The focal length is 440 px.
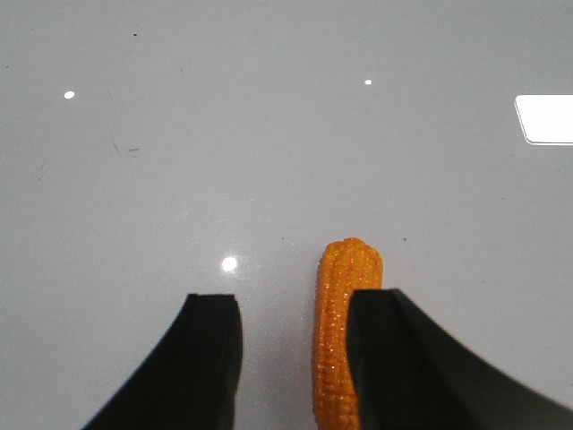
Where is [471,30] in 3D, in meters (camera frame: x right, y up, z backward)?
(0.225, 0.210, -0.534)

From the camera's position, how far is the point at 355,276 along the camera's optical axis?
0.300 metres

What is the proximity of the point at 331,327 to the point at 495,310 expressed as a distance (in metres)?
0.127

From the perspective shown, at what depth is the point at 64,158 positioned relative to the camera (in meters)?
0.450

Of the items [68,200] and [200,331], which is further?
[68,200]

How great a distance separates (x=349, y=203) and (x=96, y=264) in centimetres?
22.0

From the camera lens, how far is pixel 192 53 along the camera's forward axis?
0.549 meters

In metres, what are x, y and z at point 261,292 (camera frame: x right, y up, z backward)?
(-0.017, -0.068, -0.342)

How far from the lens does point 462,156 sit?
0.410 meters

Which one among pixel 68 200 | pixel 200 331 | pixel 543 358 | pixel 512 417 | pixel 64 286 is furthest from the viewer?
pixel 68 200

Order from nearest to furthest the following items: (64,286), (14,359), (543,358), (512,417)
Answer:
(512,417) → (543,358) → (14,359) → (64,286)

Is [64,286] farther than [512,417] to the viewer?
Yes

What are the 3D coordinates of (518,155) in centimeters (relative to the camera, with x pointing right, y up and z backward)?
(21.5, 4.5, -40.6)

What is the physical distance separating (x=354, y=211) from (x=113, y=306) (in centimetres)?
21.0

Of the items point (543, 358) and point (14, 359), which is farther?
point (14, 359)

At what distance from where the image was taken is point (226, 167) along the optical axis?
42.4cm

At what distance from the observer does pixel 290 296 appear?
338mm

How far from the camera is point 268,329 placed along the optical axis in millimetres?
324

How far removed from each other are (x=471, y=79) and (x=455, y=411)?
1.545 feet

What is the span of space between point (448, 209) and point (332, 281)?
140mm

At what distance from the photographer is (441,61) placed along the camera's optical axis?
1.639 feet

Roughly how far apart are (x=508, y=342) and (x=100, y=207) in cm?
34.9

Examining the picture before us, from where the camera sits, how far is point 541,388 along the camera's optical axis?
0.285m
